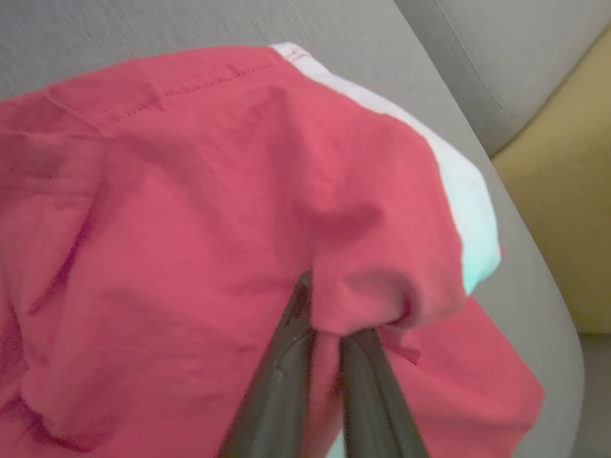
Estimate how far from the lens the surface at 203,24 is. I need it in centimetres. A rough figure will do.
21 centimetres
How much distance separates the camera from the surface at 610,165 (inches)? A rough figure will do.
13 inches
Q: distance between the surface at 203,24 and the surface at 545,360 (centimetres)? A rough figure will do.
45 centimetres
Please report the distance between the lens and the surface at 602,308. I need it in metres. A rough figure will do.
0.38 metres
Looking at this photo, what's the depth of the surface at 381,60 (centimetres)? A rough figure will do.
29 centimetres
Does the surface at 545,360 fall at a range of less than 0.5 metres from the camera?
Yes
